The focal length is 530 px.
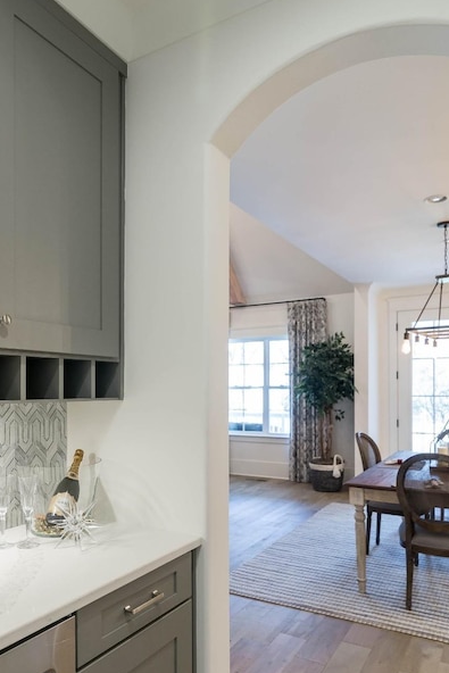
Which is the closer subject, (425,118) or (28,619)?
(28,619)

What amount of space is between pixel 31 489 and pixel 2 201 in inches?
35.5

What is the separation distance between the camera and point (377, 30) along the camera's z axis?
1626 mm

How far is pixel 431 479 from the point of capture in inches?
130

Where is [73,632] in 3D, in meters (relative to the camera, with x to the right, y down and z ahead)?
(-0.37, 0.72, 1.21)

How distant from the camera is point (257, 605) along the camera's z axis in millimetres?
3342

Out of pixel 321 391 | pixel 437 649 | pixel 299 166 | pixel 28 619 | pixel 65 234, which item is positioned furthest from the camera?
pixel 321 391

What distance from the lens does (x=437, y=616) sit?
3.23m

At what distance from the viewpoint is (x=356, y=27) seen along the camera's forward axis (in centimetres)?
164

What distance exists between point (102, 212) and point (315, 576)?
10.4 ft

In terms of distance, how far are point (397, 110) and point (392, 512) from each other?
8.55 ft

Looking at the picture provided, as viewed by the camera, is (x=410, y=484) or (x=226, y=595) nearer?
(x=226, y=595)

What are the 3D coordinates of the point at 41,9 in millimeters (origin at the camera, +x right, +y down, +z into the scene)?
(-569, -1002, 1679)

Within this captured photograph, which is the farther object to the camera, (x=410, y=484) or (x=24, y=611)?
(x=410, y=484)

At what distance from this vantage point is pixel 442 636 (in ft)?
9.78

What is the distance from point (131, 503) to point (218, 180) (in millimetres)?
1215

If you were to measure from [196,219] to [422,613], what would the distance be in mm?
2877

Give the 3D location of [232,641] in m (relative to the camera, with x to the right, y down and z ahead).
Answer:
(0.04, 1.71, 2.84)

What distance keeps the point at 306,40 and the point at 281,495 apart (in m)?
5.75

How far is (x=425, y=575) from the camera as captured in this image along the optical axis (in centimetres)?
393

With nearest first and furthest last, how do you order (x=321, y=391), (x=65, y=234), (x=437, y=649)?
(x=65, y=234), (x=437, y=649), (x=321, y=391)

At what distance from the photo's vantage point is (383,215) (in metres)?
4.38

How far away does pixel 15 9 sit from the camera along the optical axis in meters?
1.58
